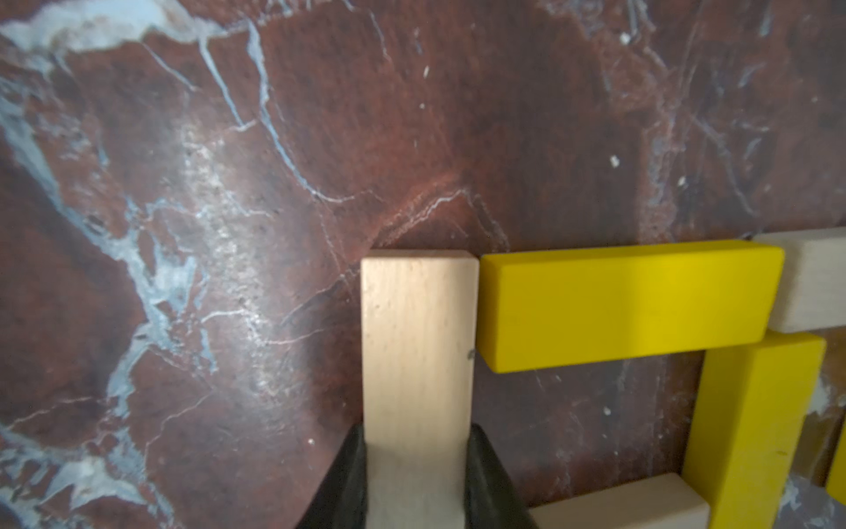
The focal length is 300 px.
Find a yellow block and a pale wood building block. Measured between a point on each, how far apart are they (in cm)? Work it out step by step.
Yellow block: at (597, 303), depth ≈ 8.4 cm
Pale wood building block: at (418, 287), depth ≈ 7.4 cm
Offset across the image ≈ 5.1 cm
Depth offset = 8.4 − 7.4 = 1.0 cm
Distance = √(offset across the image² + depth offset²) = √(5.1² + 1.0²) = 5.2 cm
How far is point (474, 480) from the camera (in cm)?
7.6
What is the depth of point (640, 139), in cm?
9.0
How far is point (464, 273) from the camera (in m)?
0.074
